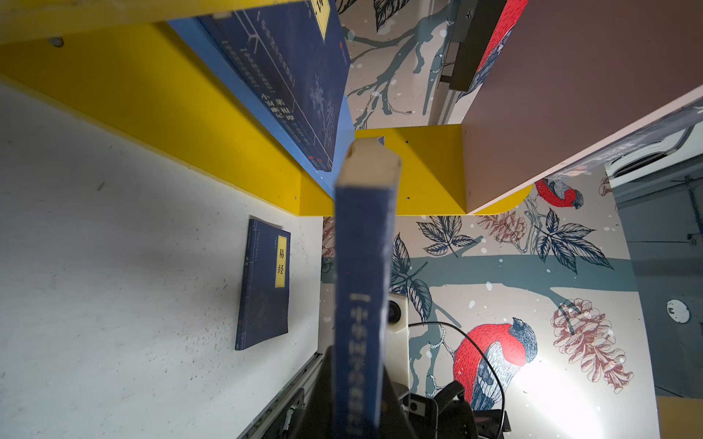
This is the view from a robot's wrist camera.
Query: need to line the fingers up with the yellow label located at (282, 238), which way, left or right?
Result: I'd say left.
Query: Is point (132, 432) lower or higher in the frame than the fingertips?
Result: Point (132, 432) is lower in the frame.
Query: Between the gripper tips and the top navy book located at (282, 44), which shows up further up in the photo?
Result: In the photo, the top navy book located at (282, 44) appears further up.
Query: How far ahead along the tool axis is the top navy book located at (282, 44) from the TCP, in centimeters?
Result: About 11.0 cm, forward only.
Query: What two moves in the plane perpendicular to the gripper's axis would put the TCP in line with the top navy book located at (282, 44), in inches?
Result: The gripper should go 1.5 in left and 4.2 in up.
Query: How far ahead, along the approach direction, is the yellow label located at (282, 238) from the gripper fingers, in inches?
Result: 14.3 in forward.
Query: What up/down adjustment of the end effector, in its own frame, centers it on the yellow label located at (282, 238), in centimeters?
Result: The up/down move of the end effector in its own frame that lines it up with the yellow label located at (282, 238) is 17.5 cm down.
